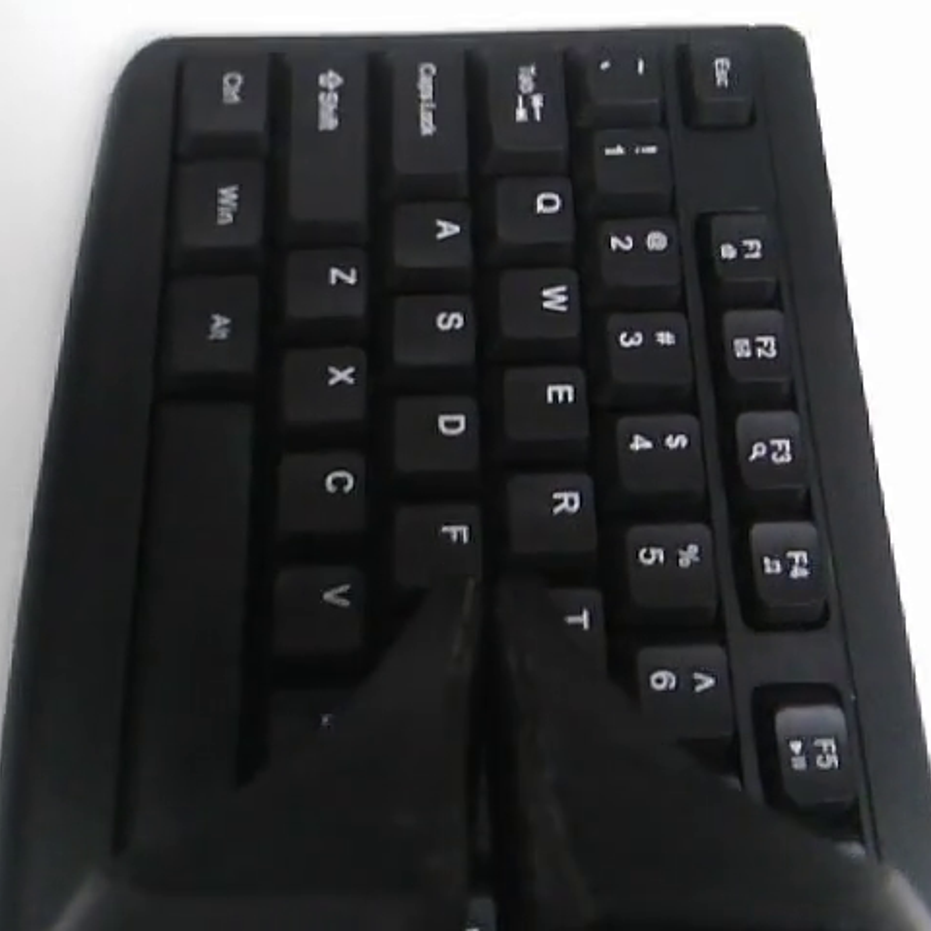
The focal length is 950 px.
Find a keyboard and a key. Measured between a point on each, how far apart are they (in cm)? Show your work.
Keyboard: pixel (485, 305), depth ≈ 17.3 cm
Key: pixel (326, 146), depth ≈ 18.0 cm
Difference across the image ≈ 4.3 cm
Depth difference = 18.0 - 17.3 = 0.7 cm
Total distance = √(difference across the image² + depth difference²) = √(4.3² + 0.7²) = 4.4 cm
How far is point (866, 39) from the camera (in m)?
0.222
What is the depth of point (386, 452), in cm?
16.3
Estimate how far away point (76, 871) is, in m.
0.143
